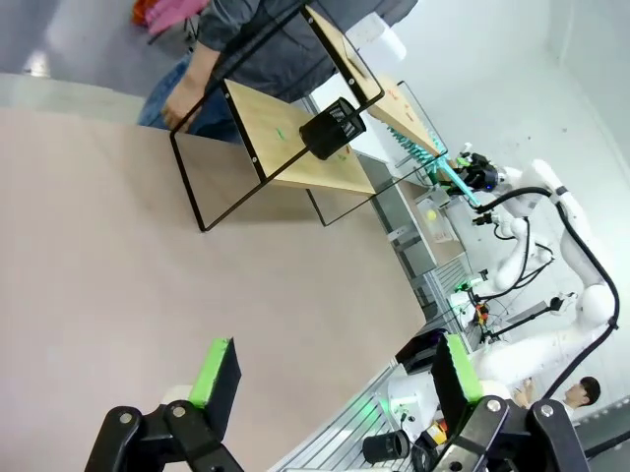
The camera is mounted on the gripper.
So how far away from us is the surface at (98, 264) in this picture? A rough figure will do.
0.40 m

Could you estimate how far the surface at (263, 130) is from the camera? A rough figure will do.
0.55 m

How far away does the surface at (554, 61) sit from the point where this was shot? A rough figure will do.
2.75 m

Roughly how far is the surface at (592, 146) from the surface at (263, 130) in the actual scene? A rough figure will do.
3.53 m

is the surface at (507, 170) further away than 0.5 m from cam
Yes

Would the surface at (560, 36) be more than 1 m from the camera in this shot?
Yes

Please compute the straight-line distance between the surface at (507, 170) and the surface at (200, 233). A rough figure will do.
0.91 m

